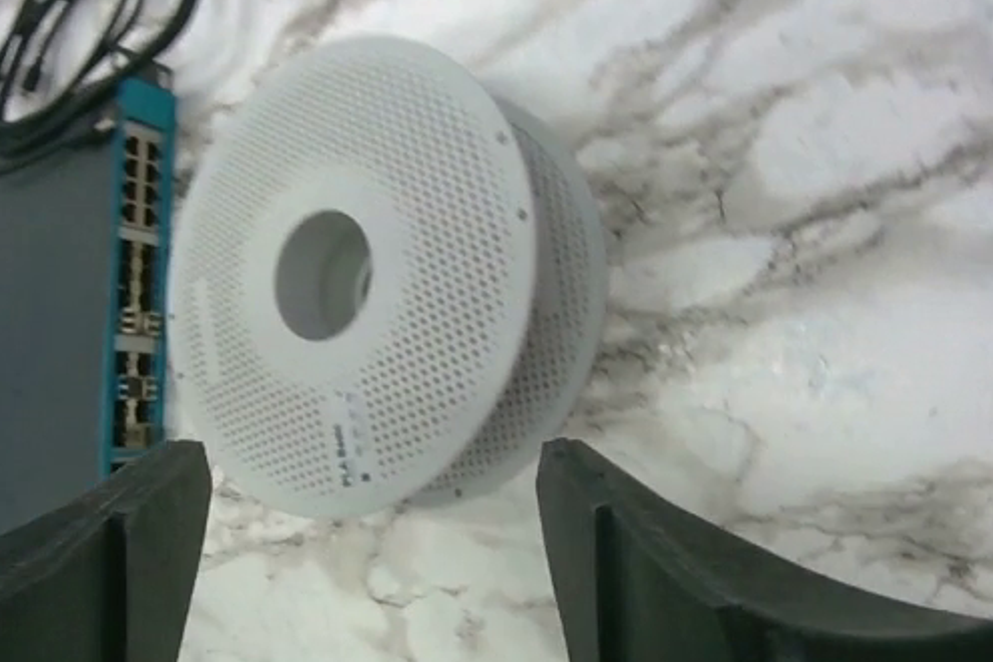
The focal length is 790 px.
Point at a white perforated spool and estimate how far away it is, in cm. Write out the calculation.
Location: (370, 131)
Edge pixels: (326, 517), (379, 38)
Span in the image = √((379 − 326)² + (517 − 38)²) = 482 px
Real span ≈ 19.4 cm
Distance = focal length × real span / span in the image = 790 × 19.4 / 482 = 31.8 cm
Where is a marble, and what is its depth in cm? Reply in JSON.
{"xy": [785, 63], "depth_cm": 28.6}
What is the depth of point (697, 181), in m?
0.30
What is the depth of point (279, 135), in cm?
34.8
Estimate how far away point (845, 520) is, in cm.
26.4
